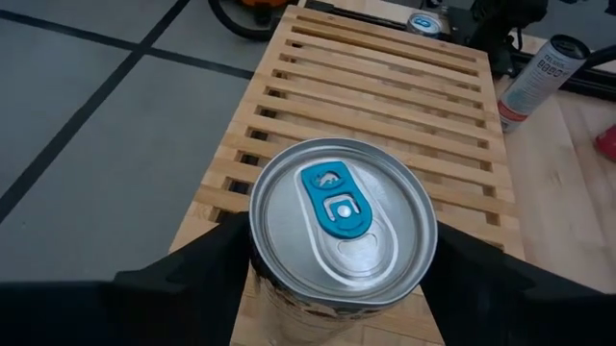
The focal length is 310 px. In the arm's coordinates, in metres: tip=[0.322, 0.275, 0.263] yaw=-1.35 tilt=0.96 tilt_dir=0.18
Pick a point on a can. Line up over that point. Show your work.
Can: pixel (343, 220)
Spot straight below the gripper: (338, 230)
Error right in the picture ≈ -0.002 m
Error up in the picture ≈ -0.008 m (measured in the arm's xy plane; from this camera angle, the point appears above the landing spot)
Picture right, in the arm's axes = (cos(yaw), sin(yaw)) = (cos(-1.35), sin(-1.35)) = (0.219, -0.976)
Picture up, in the arm's axes = (-sin(yaw), cos(yaw)) = (0.976, 0.219)
Move = error right × picture right + error up × picture up = -0.002 × (0.219, -0.976) + (-0.008) × (0.976, 0.219) = (-0.008, 0.000) m
New position = tip + move = (0.322, 0.275) + (-0.008, 0.000) = (0.314, 0.275) m
Distance to move = √((-0.008)² + 0.000²) = 0.008 m
Already lined up (within 0.02 m)? 0.008 < 0.02, so yes
